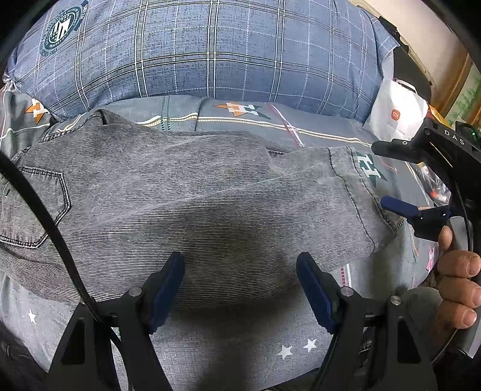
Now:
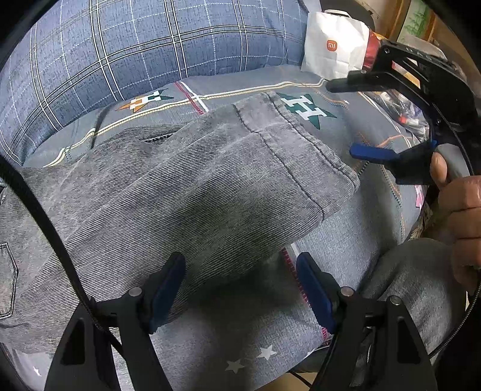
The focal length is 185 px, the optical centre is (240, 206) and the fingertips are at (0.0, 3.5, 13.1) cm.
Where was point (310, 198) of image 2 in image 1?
[367, 235]
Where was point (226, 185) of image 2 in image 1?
[321, 208]
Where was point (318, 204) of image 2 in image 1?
[372, 240]
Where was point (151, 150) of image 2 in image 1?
[270, 159]
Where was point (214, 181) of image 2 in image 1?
[316, 203]
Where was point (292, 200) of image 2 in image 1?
[358, 232]
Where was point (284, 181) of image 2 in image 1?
[355, 218]
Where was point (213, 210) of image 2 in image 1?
[310, 223]
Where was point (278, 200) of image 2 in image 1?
[352, 229]
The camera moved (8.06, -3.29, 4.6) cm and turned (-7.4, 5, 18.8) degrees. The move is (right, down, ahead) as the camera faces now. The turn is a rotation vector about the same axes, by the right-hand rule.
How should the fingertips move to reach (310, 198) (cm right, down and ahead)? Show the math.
Match in image 1: (367, 235)
Lens distortion: too large to triangulate
Depth by eye ~ 15.9 cm
Right of the camera ~ 6.3 cm
Down from the camera ~ -0.7 cm
From the fingertips = (right, down, depth) - fingertips = (6.3, -0.7, 15.9) - (0.0, 3.5, 13.1) = (6.3, -4.2, 2.8) cm
Between the fingers? no
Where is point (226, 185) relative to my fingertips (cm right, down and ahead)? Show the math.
Match in image 1: (321, 208)
Lens distortion: too large to triangulate
Depth by eye ~ 15.8 cm
Right of the camera = (x - centre x) * depth / focal length = (226 - 240) * 15.8 / 185 = -1.2 cm
Down from the camera = (y - centre y) * depth / focal length = (185 - 206) * 15.8 / 185 = -1.8 cm
From the fingertips = (right, down, depth) - fingertips = (-1.2, -1.8, 15.8) - (0.0, 3.5, 13.1) = (-1.2, -5.3, 2.7) cm
Between the fingers? no
